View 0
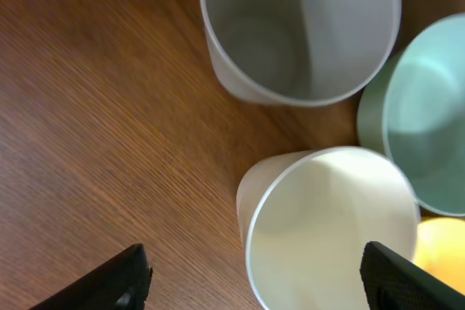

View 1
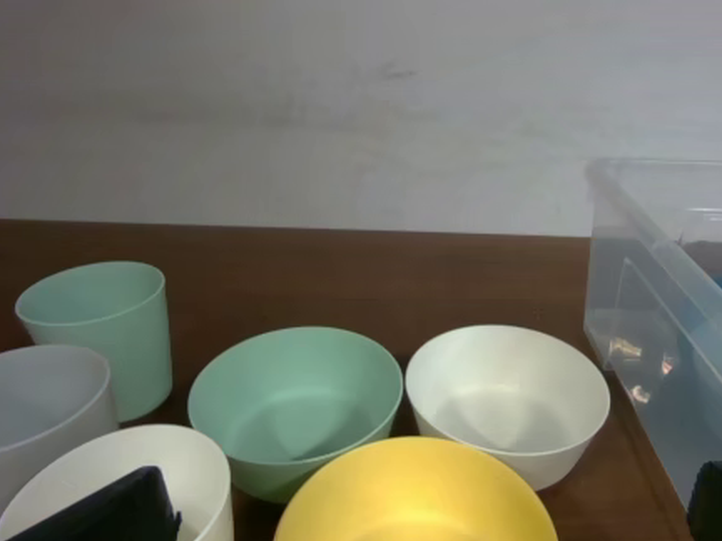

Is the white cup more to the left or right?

left

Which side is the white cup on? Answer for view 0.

right

